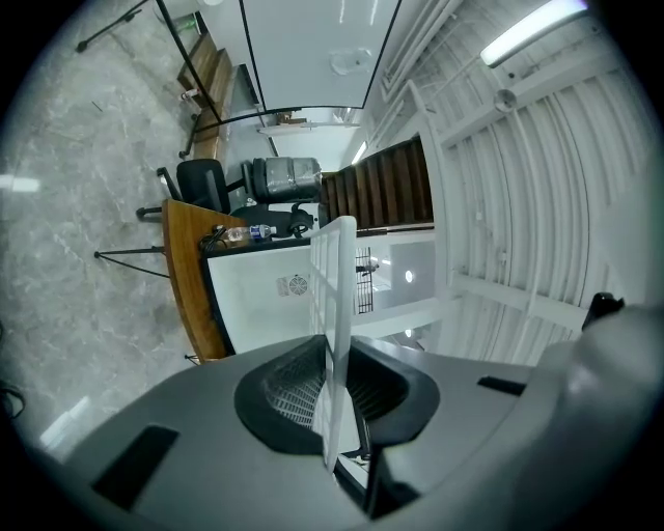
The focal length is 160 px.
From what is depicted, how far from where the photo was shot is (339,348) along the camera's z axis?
8.7 centimetres

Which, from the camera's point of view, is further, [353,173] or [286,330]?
[353,173]

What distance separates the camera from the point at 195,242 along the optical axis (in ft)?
1.40

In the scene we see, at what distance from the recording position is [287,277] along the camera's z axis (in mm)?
678

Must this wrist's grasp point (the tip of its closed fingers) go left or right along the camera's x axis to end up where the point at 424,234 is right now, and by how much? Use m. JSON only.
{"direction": "right", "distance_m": 1.186}

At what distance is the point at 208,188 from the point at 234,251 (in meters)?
0.54

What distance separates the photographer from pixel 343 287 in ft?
0.28

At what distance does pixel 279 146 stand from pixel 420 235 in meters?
3.80

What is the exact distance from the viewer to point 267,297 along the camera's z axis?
2.225 feet

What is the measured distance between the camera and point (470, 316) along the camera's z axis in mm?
1517

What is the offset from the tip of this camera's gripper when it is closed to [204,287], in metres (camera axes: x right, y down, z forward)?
(-0.449, 0.038, 0.341)

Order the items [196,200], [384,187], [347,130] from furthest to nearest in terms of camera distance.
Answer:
[347,130] → [384,187] → [196,200]

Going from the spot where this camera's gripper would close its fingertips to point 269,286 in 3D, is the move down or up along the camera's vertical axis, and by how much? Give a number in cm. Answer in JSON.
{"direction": "down", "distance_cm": 6.1}

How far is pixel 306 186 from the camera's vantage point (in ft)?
7.76

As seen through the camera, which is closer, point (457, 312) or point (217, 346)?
point (217, 346)

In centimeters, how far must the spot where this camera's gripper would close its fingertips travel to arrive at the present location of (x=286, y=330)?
63.0

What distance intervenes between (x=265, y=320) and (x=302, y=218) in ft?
2.79

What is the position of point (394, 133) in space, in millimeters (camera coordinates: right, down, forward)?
(1086, -2240, 2174)

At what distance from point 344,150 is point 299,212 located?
3.51m

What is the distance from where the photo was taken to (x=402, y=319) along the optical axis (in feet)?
5.19

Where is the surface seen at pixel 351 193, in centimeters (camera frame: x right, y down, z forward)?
(36.3, -132.0, 288.0)

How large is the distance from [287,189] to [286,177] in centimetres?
18.1

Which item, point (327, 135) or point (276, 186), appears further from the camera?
point (327, 135)

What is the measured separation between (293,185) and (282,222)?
4.661ft

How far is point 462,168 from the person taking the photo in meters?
1.38

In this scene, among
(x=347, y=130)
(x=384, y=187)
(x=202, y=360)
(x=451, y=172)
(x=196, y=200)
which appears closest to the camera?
(x=202, y=360)

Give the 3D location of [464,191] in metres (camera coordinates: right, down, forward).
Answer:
(1.566, -0.835, 1.445)
